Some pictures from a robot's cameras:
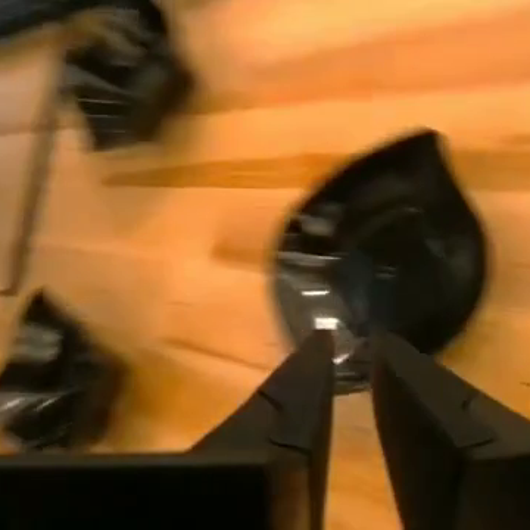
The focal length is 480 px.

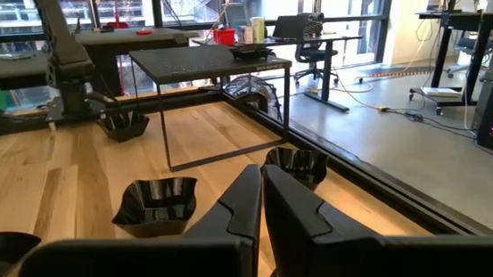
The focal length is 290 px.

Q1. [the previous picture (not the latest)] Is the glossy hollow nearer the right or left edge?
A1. Right.

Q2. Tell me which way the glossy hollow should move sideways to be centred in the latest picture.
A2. Right.

